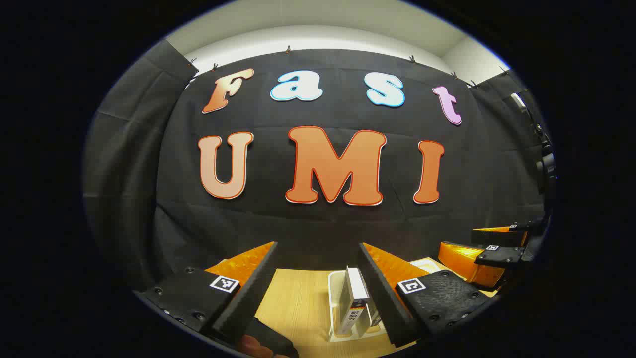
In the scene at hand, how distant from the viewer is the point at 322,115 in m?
0.578

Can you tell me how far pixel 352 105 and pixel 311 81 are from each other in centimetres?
22.5

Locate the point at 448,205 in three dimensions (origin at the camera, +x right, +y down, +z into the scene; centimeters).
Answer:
(63.7, 12.8, 56.3)

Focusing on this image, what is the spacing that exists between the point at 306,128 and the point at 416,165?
0.477m

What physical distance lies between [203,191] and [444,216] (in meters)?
1.167

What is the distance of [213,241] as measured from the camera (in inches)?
24.23

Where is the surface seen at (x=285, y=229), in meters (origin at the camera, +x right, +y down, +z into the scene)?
(-0.124, 0.221, 0.615)

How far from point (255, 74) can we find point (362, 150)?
68.3 cm

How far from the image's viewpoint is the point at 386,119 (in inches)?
22.23

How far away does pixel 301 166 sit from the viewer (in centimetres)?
58.0

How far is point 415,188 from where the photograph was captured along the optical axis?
0.563m

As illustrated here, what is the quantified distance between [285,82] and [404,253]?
3.532ft

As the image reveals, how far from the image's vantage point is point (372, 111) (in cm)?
57.2

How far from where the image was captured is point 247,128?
0.589 m

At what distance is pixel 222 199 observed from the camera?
61.3 centimetres

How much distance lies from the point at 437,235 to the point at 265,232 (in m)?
0.822

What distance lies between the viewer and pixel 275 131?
1.919ft

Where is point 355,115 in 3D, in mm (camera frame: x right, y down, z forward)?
(156, -303, 575)
